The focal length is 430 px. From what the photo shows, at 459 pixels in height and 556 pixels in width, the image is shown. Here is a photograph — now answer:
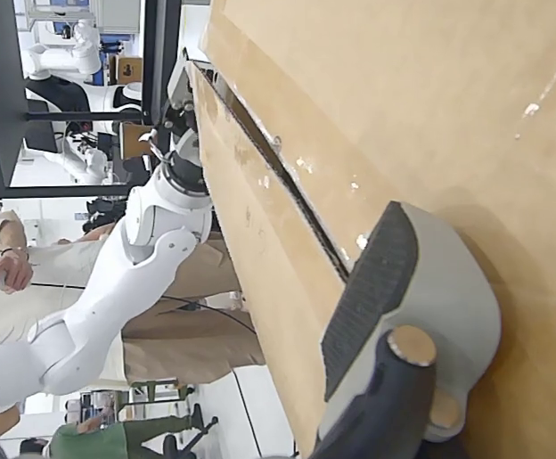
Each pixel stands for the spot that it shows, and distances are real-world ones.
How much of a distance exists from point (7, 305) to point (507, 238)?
96.9cm

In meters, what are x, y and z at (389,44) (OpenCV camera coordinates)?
(0.031, -0.051, 0.123)

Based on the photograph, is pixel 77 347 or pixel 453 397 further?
pixel 77 347

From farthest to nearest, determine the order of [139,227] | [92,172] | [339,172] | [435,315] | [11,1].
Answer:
[92,172], [11,1], [139,227], [339,172], [435,315]

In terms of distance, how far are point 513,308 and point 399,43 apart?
70 millimetres

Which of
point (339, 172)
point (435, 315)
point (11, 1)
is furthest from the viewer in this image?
point (11, 1)

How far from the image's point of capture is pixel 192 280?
89.6 cm

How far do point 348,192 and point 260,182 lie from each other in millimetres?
71

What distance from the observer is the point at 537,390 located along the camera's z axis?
9.0cm

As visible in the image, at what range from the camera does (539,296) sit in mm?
88

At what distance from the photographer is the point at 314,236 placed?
164mm

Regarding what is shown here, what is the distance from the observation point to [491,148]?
0.096m

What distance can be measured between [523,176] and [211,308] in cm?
88.0

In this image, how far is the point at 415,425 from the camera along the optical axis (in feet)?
0.239

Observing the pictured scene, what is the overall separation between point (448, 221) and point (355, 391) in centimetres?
4.8

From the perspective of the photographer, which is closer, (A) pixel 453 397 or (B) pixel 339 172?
(A) pixel 453 397

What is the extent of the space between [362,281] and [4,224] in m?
1.049

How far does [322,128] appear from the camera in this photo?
0.508 feet

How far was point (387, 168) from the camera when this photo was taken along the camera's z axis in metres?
0.127

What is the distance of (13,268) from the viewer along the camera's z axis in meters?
0.804

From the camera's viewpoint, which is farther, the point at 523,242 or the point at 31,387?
the point at 31,387

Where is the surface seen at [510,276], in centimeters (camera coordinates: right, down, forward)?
(4.4, 0.9, 9.4)

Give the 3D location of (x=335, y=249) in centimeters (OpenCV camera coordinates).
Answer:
(1.8, 0.8, 15.5)
